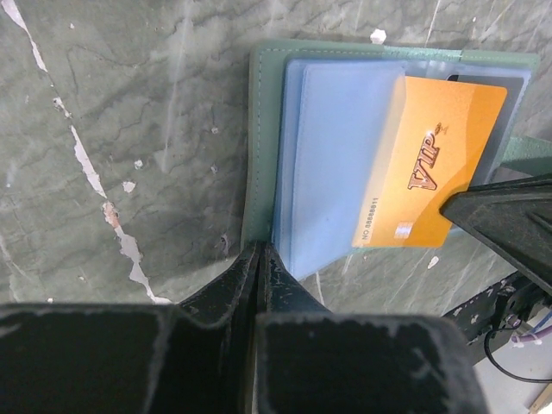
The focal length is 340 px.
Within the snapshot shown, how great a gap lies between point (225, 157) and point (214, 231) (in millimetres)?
32

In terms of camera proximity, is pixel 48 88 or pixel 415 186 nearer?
pixel 48 88

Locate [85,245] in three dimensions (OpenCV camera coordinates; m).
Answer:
(-0.067, 0.013, 0.119)

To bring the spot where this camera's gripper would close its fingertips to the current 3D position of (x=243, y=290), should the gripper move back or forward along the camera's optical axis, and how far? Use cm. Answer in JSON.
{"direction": "back", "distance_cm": 5.8}

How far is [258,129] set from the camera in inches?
4.82

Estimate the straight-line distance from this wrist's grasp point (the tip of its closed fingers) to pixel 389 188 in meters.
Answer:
0.061

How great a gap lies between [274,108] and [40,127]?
73 mm

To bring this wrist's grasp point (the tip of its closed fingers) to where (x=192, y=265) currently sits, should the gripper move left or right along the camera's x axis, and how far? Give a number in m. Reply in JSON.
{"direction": "left", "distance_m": 0.036}

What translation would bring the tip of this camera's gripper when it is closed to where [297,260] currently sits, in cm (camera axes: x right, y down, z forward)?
(0.9, 0.5, 0.4)

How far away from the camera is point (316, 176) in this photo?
13.5 centimetres

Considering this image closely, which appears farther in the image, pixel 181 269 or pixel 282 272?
pixel 181 269

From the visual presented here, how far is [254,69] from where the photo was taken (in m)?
0.114

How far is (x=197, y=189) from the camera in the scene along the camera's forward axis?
0.423 ft

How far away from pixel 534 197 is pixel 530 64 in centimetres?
7.7

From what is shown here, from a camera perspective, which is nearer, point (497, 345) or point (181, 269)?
point (181, 269)

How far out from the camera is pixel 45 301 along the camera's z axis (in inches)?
4.79

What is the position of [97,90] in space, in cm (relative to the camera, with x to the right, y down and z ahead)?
(-5.3, -3.5, 10.0)

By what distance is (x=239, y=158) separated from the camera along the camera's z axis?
0.430 feet

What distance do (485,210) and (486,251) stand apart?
0.406ft

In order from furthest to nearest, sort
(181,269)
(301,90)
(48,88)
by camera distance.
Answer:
(181,269) > (301,90) > (48,88)

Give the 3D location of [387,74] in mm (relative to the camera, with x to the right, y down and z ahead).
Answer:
(43, -52, 129)

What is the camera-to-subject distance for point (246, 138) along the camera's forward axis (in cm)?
12.9

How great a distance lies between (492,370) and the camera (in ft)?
1.386

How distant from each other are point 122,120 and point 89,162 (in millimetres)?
17

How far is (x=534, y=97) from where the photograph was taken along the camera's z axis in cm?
20.0

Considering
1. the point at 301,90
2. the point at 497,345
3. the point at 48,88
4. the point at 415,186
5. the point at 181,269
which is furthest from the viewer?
the point at 497,345
